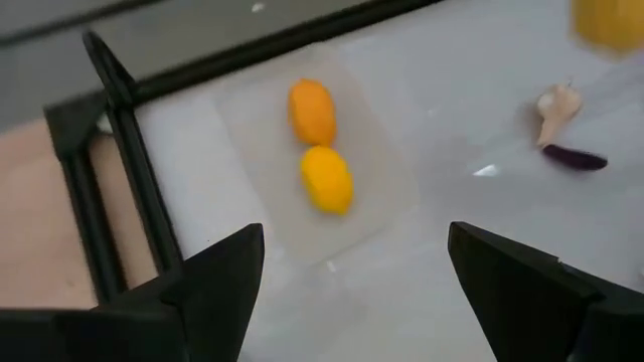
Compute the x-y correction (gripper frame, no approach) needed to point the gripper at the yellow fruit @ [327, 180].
The sideways and vertical offset from the gripper's axis to the yellow fruit @ [327, 180] is 8 millimeters left and 44 millimeters down.

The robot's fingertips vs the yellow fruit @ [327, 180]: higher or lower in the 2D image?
In the 2D image, the robot's fingertips appear lower than the yellow fruit @ [327, 180].

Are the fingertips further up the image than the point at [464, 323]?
Yes.

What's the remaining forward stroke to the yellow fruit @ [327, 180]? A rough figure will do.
Depth-wise, along the approach, the yellow fruit @ [327, 180] lies in front of the fingers by 188 millimeters.

